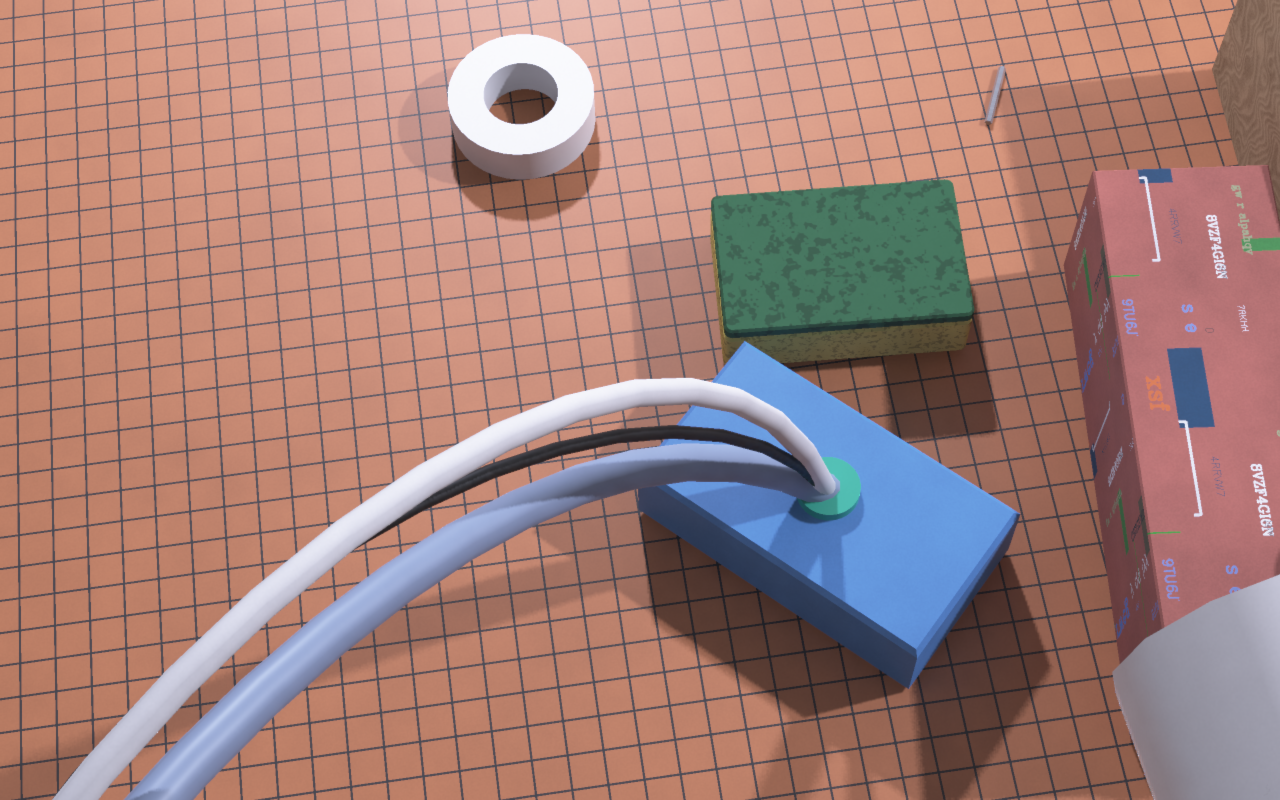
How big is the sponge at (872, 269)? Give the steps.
Real size ≈ 10.1 cm
Edge pixels: (715, 281), (966, 263)
Size in pixels = √((966 − 715)² + (281 − 263)²) = 252 px
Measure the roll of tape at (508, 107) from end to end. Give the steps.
Real size ≈ 6.1 cm
Edge pixels: (450, 112), (593, 101)
Size in pixels = √((593 − 450)² + (112 − 101)²) = 143 px
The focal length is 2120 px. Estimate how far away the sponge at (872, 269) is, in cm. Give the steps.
Distance from the camera = focal length × real size ÷ size in pixels = 2120 × 10.1 ÷ 252 = 85.0 cm
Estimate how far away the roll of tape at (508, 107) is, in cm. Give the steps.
Distance from the camera = focal length × real size ÷ size in pixels = 2120 × 6.1 ÷ 143 = 90.4 cm
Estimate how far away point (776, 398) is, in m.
0.813
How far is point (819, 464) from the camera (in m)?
0.759
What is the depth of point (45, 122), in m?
0.924
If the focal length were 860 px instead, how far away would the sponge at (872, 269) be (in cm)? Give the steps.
Distance from the camera = focal length × real size ÷ size in pixels = 860 × 10.1 ÷ 252 = 34.5 cm
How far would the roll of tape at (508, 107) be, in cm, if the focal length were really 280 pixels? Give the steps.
Distance from the camera = focal length × real size ÷ size in pixels = 280 × 6.1 ÷ 143 = 11.9 cm
